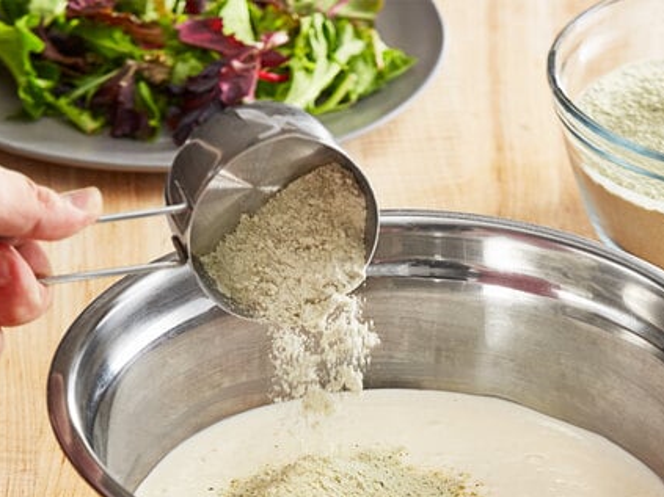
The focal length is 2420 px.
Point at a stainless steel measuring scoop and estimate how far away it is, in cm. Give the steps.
Location: (236, 184)
Opposite edges: (44, 281), (327, 130)
Span in the image = √((327 - 44)² + (281 - 130)²) = 321 px
Real span ≈ 11.3 cm
Depth = focal length × real span / span in the image = 2420 × 11.3 / 321 = 85.2 cm
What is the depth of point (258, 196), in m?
0.88
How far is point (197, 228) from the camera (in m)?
0.86
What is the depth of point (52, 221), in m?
0.84
